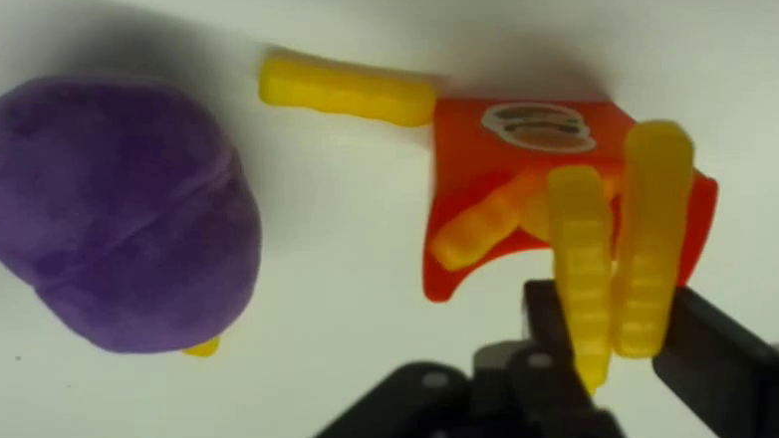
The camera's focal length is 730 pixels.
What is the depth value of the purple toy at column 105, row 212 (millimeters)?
About 180 millimeters.

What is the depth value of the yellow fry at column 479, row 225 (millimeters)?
About 199 millimeters.

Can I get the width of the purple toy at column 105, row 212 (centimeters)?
About 8.1 centimeters.

